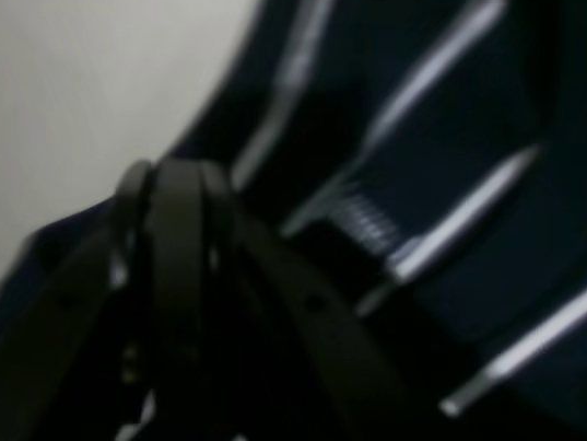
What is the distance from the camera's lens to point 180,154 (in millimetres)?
187

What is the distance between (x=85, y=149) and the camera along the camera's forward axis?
7.77 inches

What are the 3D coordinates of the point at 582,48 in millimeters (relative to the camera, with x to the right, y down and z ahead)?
(66, -40, 157)

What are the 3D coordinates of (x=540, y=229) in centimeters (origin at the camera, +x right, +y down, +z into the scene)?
(5.7, 0.3, 15.5)

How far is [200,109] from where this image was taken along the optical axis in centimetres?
18.2

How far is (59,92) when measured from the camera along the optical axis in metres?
0.20

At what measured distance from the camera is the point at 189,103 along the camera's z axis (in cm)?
18.4

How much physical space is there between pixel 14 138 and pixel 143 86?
5.6cm

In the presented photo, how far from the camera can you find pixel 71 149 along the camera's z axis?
19.8cm

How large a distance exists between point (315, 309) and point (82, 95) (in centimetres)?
14.4

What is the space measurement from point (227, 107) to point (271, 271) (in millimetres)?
98

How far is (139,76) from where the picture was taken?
186 mm

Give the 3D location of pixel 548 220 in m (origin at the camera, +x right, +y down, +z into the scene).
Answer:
(0.059, 0.000, 0.155)

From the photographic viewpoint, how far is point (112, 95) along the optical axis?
0.19 meters

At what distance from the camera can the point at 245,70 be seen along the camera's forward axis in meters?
0.17

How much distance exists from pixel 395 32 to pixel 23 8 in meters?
0.12

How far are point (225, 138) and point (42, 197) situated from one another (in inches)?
3.13
